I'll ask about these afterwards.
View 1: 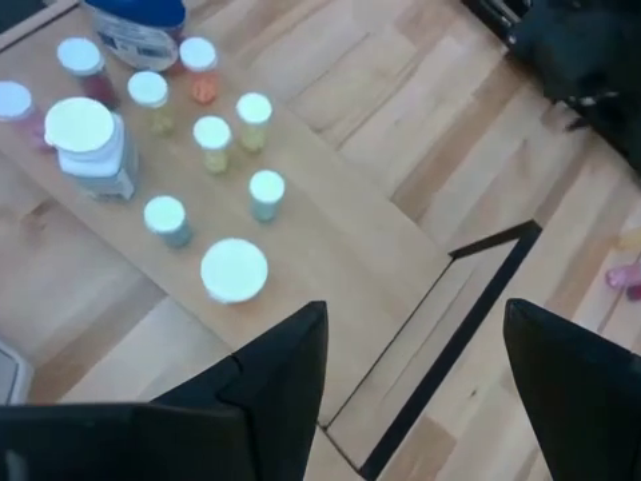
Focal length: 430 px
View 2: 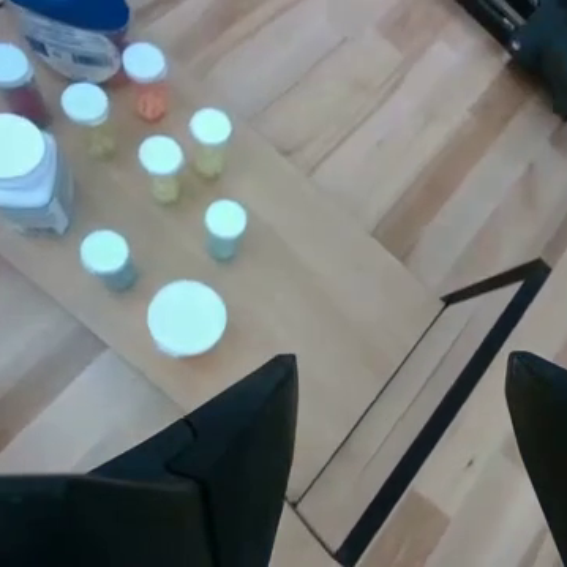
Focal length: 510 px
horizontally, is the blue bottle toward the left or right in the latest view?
left
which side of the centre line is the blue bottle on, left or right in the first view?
left
